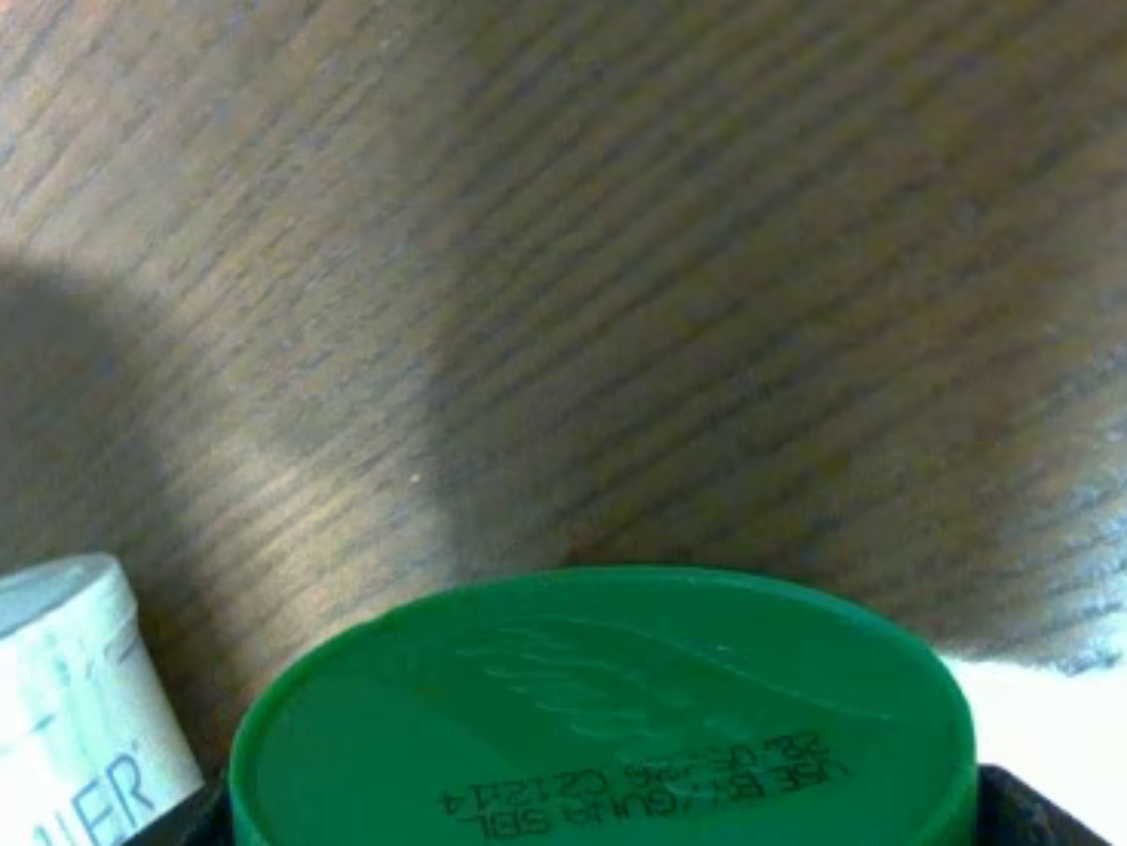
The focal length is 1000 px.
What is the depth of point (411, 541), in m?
0.134
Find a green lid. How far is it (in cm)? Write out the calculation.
Location: (607, 780)
Opposite edges: (237, 813), (972, 807)
Apparent size = √((972 - 237)² + (813 - 807)²) = 735 px
True size ≈ 5.7 cm
Distance = focal length × true size / apparent size = 1000 × 5.7 / 735 = 7.8 cm
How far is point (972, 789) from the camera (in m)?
0.079
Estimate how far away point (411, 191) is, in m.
0.119
